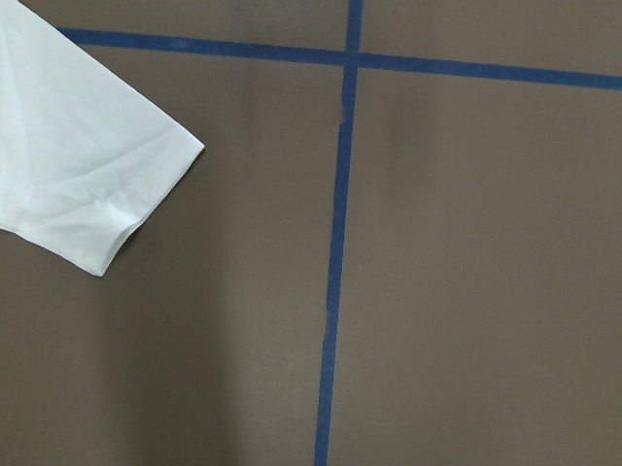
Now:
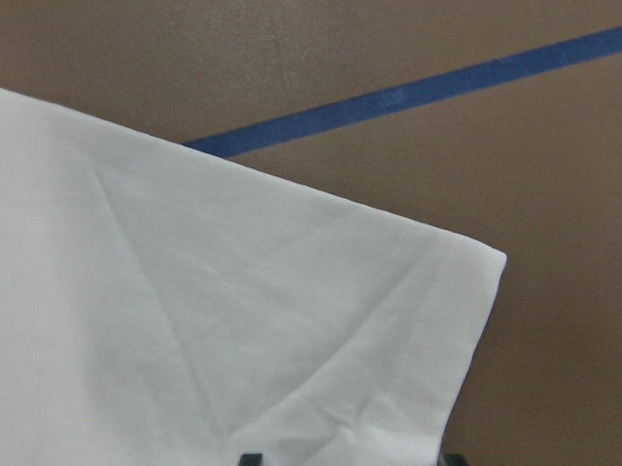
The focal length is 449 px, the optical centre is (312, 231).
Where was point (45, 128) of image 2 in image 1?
out of view
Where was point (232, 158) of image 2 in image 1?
[80, 45]
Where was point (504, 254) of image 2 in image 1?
[205, 145]
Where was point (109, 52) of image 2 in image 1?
out of view
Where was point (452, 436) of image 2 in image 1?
[150, 222]
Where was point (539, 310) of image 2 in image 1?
[213, 178]
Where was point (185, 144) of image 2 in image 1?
[57, 28]
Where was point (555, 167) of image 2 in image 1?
[248, 111]
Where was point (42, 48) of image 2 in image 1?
out of view
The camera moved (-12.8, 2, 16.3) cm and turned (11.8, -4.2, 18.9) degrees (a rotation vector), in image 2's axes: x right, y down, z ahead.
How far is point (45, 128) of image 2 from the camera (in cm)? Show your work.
In image 1: out of view, so can't triangulate
Depth ≈ 17.8 cm
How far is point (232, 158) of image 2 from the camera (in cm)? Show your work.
In image 1: (80, 45)
Lens distortion: small
Without the rotation = (80, 45) rotated by (-11.8, 4.2, -18.9) degrees = (100, 221)
Parallax in x = 100 - 232 = -132 px
Pixels from centre = 100 - 312 = -212 px
Depth = (focal length × move right - pixels from centre × move ahead) / parallax = (449 × (-12.8) - (-212) × 16.3) / (-132) = (-5747.2 - (-3455.6)) / (-132) = -2291.6 / (-132) = 17.4 cm
